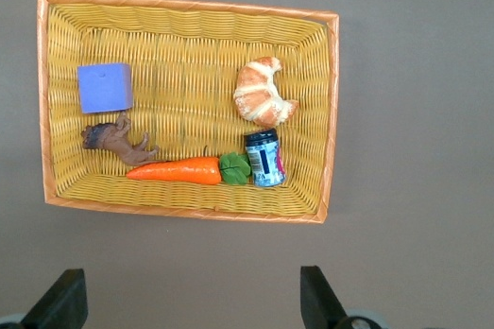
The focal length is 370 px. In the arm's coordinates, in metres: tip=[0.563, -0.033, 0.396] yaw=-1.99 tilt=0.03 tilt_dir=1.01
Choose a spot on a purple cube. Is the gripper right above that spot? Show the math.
Purple cube: at (104, 83)
Going straight down, the gripper lands at: (216, 150)
Error right in the picture ≈ -0.145 m
Error up in the picture ≈ 0.099 m
Picture right, in the arm's axes = (cos(yaw), sin(yaw)) = (cos(-1.99), sin(-1.99)) = (-0.407, -0.913)
Picture up, in the arm's axes = (-sin(yaw), cos(yaw)) = (0.913, -0.407)
Move = error right × picture right + error up × picture up = -0.145 × (-0.407, -0.913) + 0.099 × (0.913, -0.407) = (0.149, 0.092) m
New position = tip + move = (0.563, -0.033) + (0.149, 0.092) = (0.712, 0.059) m
Distance to move = √(0.149² + 0.092²) = 0.175 m
Lined up (within 0.02 m)? 0.175 ≥ 0.02, so no
